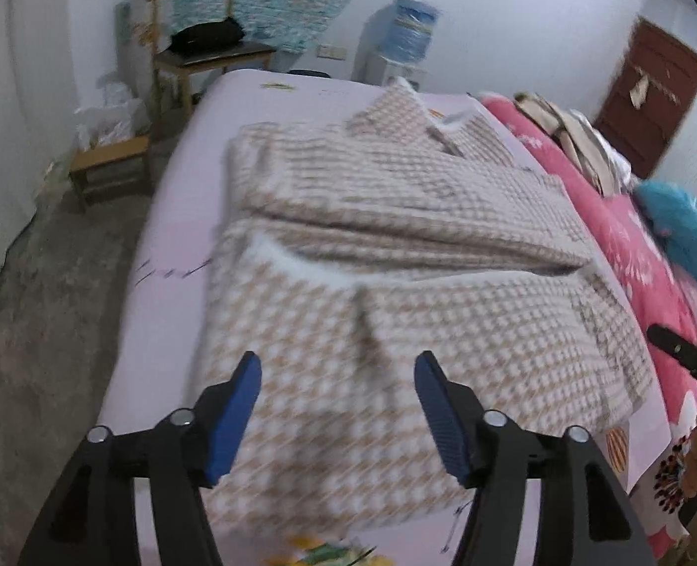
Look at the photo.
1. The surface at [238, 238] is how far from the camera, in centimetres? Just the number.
20.0
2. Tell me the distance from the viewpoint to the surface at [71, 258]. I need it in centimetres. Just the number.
63.3
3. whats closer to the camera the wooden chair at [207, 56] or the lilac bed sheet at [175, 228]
lilac bed sheet
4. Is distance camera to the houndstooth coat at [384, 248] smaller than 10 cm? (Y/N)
N
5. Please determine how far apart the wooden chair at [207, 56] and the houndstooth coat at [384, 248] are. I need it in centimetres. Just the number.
100.2
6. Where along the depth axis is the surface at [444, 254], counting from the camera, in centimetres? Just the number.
23.9
